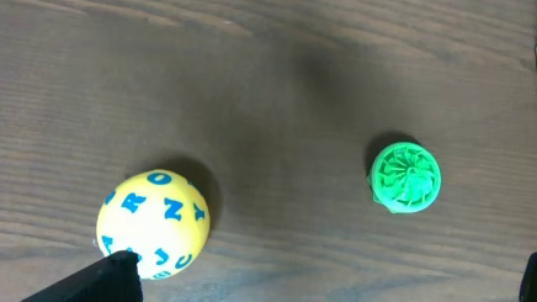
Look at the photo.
Moving from the lettered ball to the green round toy, does the horizontal pixel coordinate increase? Answer in JSON. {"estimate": "yes"}
To grab the green round toy from the side while staying clear of the lettered ball, approach from its right or left side, camera's view? Answer in JSON. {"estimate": "right"}
